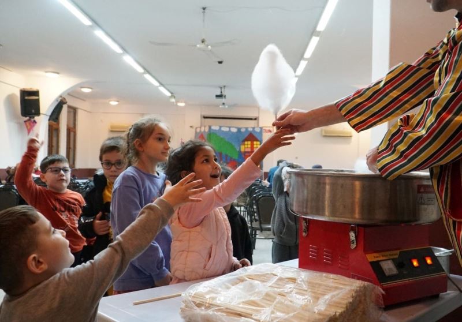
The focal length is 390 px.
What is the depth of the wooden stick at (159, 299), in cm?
116.1
